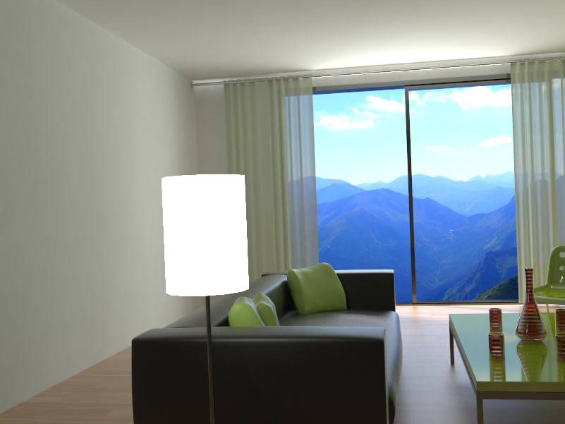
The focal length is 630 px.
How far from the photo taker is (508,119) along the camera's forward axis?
40.5 feet

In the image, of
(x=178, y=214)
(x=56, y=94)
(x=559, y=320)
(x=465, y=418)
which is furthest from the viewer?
(x=56, y=94)

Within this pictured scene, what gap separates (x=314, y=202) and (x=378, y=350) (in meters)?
4.62

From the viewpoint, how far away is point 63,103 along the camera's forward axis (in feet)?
14.7

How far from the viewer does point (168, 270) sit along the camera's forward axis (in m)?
2.12

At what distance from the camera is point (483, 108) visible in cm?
1254

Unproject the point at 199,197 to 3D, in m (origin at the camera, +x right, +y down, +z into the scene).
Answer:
(-0.27, -0.05, 2.05)

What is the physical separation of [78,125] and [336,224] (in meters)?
8.83

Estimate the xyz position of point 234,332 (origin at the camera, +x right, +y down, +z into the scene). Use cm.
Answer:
(-19, 48, 251)

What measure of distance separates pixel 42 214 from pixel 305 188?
332 cm

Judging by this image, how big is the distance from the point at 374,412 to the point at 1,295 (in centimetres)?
245

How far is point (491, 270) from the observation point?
41.1ft

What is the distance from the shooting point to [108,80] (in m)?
5.18

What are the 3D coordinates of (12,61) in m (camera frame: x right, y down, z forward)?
(-1.66, -0.93, 3.92)

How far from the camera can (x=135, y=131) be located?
18.5 feet

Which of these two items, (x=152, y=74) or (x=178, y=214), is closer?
(x=178, y=214)

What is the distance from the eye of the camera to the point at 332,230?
13061 mm

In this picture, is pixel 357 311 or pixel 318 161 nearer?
pixel 357 311

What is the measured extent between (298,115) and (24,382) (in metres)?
4.12

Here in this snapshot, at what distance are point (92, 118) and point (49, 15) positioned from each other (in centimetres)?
83

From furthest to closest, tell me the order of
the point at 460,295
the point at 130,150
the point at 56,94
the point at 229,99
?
the point at 460,295
the point at 229,99
the point at 130,150
the point at 56,94

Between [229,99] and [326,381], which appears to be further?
[229,99]

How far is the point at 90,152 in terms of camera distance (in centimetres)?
483
